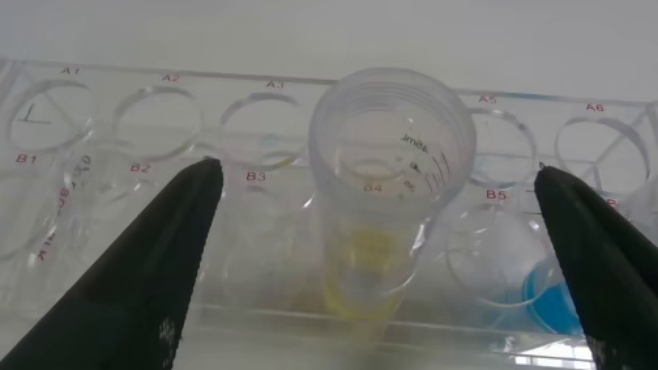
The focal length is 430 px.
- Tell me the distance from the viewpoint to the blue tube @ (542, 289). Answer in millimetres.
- 142 mm
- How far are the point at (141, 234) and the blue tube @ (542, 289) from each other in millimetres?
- 127 mm
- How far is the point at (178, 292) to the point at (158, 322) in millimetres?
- 10 mm
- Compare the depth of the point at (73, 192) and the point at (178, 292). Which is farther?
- the point at (73, 192)
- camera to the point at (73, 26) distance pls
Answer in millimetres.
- 269 mm
